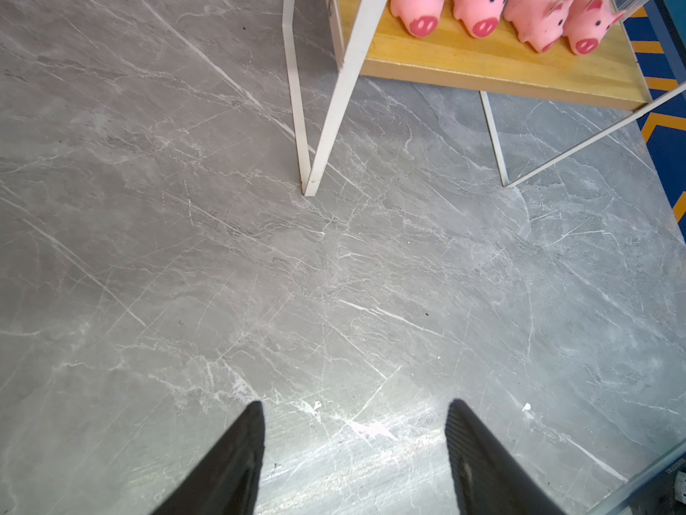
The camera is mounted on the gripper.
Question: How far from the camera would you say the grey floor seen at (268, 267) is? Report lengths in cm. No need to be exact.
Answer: 28 cm

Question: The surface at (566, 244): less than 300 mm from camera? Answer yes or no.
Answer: no

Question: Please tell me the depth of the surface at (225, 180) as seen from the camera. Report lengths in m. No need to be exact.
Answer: 0.29 m

